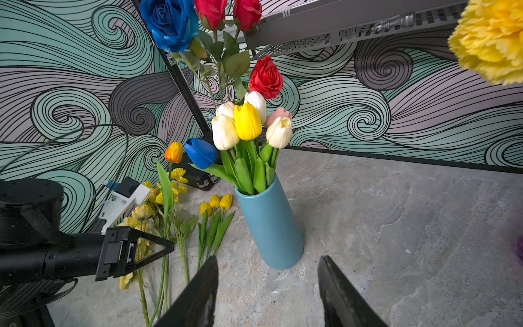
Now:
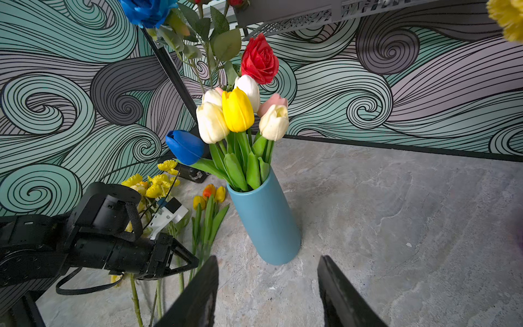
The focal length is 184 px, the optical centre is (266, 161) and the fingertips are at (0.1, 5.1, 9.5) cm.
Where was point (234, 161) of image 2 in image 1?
[243, 166]
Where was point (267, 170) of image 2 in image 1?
[273, 175]
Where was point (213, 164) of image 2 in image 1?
[224, 169]
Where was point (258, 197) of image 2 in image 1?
[264, 201]
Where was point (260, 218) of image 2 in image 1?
[265, 221]
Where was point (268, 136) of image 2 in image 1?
[273, 144]
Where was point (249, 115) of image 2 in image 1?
[257, 126]
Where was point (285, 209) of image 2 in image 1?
[288, 214]
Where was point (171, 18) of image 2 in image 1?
[192, 44]
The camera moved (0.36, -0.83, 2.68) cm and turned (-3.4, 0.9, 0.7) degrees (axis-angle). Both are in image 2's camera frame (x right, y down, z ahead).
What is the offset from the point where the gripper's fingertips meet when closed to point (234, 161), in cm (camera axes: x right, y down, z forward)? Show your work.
Match in image 1: (243, 166)
Lens distortion: small
With the camera's turn undone = (243, 166) rotated by (3.4, -0.9, -0.7) degrees = (240, 155)
Parallax in x = 240 - 234 = 6 px, too small to triangulate
Depth ≈ 22.8 cm
Right of the camera = (x - centre x) · depth / focal length = (234 - 266) · 22.8 / 184 = -4.0 cm
Down from the camera = (y - centre y) · depth / focal length = (161 - 161) · 22.8 / 184 = 0.0 cm
From the fingertips = (right, down, depth) - fingertips = (-4.0, 0.0, 22.8) - (0.1, 5.1, 9.5) = (-4.1, -5.1, 13.3) cm
Is that point where the fingertips would close? no
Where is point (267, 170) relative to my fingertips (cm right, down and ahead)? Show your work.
Match in image 1: (273, 175)
Lens distortion: small
With the camera's turn undone = (273, 175) rotated by (3.4, -0.9, -0.7) degrees = (270, 164)
Parallax in y = 164 - 170 = -6 px, too small to triangulate
Depth ≈ 24.6 cm
Right of the camera ≈ 0.3 cm
Down from the camera ≈ 1.0 cm
From the fingertips = (right, down, depth) - fingertips = (0.3, 1.0, 24.6) - (0.1, 5.1, 9.5) = (0.2, -4.1, 15.1) cm
Is that point where the fingertips would close? no
